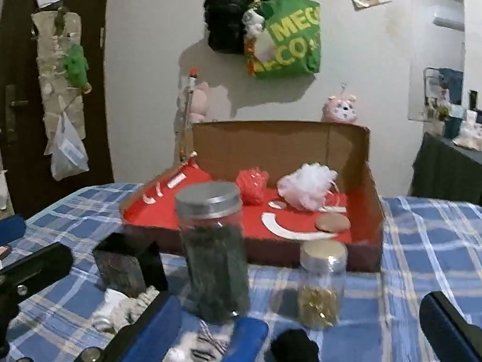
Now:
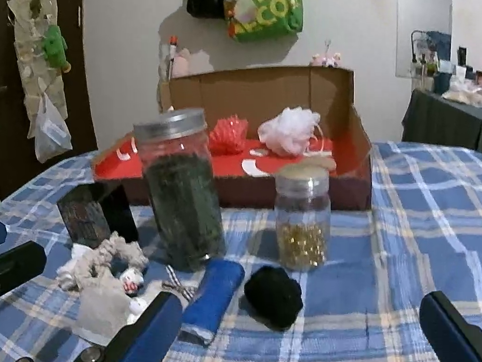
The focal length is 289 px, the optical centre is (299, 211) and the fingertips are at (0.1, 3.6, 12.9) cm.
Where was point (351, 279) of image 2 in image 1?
[360, 339]
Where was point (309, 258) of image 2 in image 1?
[325, 320]
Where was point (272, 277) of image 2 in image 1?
[295, 339]
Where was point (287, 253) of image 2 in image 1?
[306, 314]
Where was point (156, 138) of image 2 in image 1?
[197, 216]
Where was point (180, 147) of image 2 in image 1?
[218, 224]
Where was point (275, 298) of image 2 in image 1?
[297, 356]
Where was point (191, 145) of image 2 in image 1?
[227, 223]
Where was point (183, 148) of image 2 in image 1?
[220, 225]
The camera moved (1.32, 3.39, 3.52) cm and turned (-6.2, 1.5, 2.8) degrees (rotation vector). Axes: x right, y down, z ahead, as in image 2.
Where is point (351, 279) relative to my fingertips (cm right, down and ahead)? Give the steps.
Same point in image 1: (360, 339)
Lens distortion: too large to triangulate
Estimated depth ~ 21.8 cm
Right of the camera ~ 4.1 cm
Down from the camera ~ 5.3 cm
Offset = (right, down, depth) - fingertips = (4.1, 5.3, 21.8) - (0.1, 3.6, 12.9) = (4.0, 1.7, 8.9) cm
Would the fingertips close on that exact spot? no
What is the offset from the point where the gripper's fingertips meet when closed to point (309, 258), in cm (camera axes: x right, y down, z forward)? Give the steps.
Same point in image 1: (325, 320)
Lens distortion: too large to triangulate
Estimated depth ~ 22.8 cm
Right of the camera = (x - centre x) * depth / focal length = (309 - 299) * 22.8 / 289 = 0.8 cm
Down from the camera = (y - centre y) * depth / focal length = (258 - 211) * 22.8 / 289 = 3.7 cm
Offset = (right, down, depth) - fingertips = (0.8, 3.7, 22.8) - (0.1, 3.6, 12.9) = (0.7, 0.1, 9.9) cm
Would the fingertips close on that exact spot? no
